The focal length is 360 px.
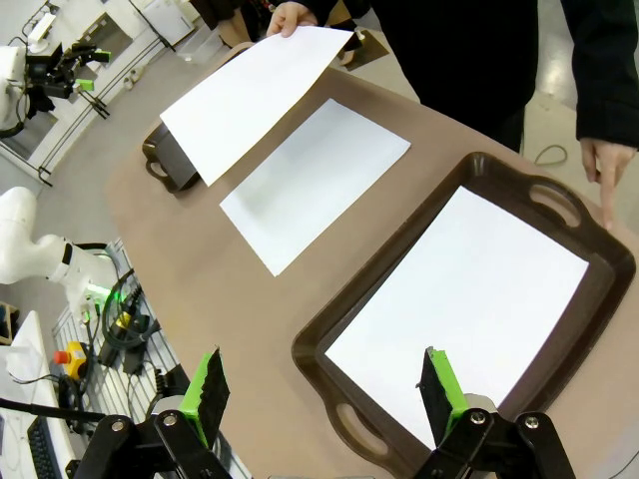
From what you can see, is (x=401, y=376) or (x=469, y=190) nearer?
(x=401, y=376)

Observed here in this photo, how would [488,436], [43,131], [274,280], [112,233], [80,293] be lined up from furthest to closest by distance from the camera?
[43,131]
[112,233]
[80,293]
[274,280]
[488,436]

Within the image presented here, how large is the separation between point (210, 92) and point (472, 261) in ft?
1.547

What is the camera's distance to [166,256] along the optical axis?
66.2cm

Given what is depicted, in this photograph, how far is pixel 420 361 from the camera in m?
0.411

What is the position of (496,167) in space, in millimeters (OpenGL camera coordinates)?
(245, 117, -456)

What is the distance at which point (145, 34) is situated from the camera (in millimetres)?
3338

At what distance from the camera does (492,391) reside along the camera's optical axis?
36.1 cm

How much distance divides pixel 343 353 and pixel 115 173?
83.2cm

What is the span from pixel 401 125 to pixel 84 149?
4097mm

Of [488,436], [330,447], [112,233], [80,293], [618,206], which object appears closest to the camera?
[488,436]

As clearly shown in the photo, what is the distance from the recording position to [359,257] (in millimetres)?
504

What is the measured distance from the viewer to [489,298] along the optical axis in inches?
16.05

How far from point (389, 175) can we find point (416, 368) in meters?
0.290

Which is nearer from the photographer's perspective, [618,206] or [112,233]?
[618,206]

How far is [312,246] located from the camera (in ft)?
1.780

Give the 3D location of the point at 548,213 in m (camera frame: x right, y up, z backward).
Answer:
(0.303, 0.050, -0.414)

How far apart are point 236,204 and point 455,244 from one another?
390mm

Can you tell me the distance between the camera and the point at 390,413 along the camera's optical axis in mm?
398

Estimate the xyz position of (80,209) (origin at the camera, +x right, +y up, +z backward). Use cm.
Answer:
(-224.0, 38.7, -282.3)

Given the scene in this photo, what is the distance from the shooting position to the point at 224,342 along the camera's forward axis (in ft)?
1.748

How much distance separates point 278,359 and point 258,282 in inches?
5.01

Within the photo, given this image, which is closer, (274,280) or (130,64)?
(274,280)
